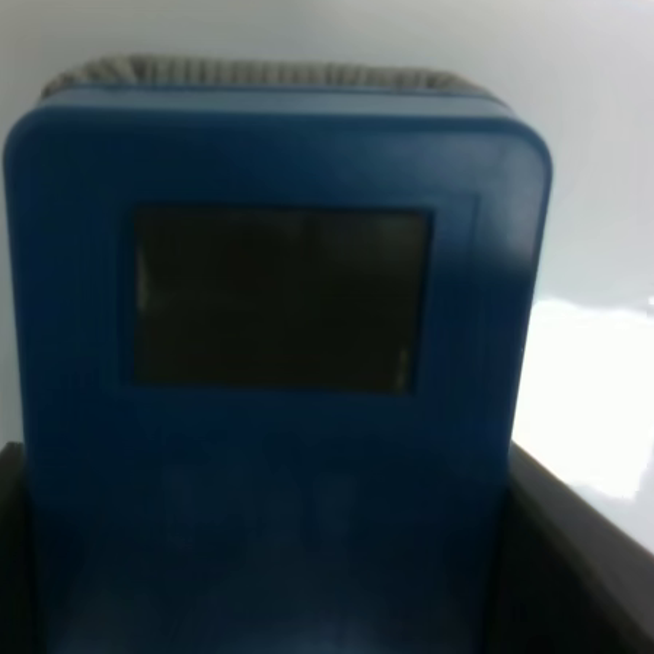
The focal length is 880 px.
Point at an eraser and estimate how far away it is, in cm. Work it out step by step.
Pixel: (271, 392)
Endpoints: (19, 359), (522, 359)
Size in pixels = 522 - 19 = 503 px
True size ≈ 5.8 cm
Depth = focal length · true size / size in pixels = 880 · 5.8 / 503 = 10.1 cm
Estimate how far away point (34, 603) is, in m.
0.114
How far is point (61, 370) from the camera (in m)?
0.104
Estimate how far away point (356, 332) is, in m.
0.102
